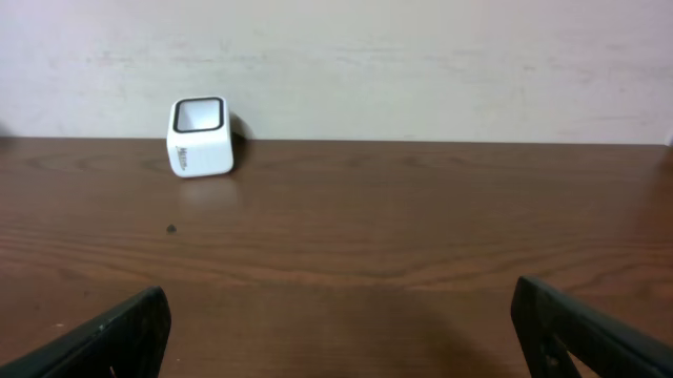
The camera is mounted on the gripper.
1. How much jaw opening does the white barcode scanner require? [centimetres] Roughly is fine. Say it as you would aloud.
Nine centimetres
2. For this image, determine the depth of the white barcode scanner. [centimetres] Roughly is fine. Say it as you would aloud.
Forty-seven centimetres
